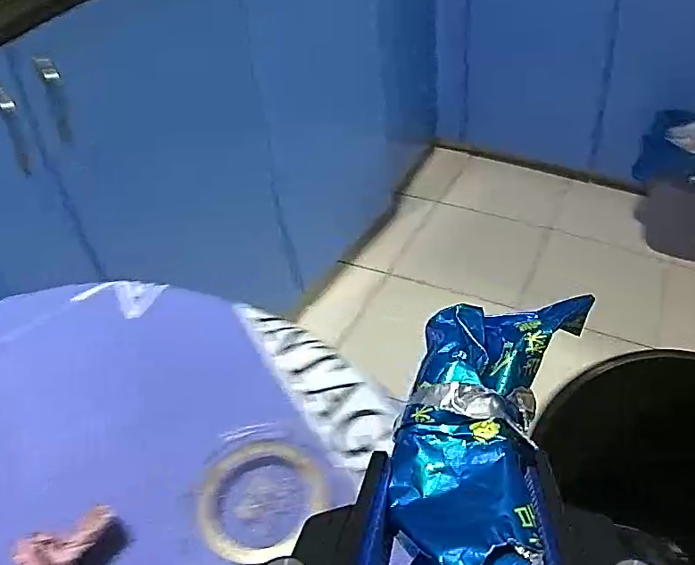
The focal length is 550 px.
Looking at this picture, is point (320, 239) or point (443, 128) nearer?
point (320, 239)

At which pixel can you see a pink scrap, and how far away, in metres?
(64, 557), 0.192 metres

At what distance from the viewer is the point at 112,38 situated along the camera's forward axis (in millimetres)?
560

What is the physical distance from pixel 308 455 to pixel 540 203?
123.9 centimetres

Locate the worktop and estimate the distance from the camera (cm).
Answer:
(42,393), 29.0 cm

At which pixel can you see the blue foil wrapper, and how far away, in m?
(469, 482), 0.094 m

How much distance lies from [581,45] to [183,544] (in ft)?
4.27

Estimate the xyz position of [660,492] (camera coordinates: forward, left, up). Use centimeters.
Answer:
(40.5, -27.3, -18.5)

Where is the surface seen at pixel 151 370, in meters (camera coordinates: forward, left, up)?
(0.290, 0.111, -0.046)

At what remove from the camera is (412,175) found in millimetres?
1477

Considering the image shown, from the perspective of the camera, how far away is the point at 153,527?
0.723ft

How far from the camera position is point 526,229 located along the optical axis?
125.5 centimetres

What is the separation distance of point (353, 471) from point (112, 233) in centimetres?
54.3

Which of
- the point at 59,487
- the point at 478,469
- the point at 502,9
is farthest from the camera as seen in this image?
the point at 502,9

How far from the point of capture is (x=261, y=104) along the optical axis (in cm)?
83.8

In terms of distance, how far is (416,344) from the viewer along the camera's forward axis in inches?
40.99

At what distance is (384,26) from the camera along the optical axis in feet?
3.55

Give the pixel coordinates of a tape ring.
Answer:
[260, 499]

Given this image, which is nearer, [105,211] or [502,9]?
[105,211]

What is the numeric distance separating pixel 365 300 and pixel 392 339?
0.12 meters

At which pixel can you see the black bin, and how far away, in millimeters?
(691, 472), 369 millimeters

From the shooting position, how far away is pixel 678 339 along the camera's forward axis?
95.3 centimetres
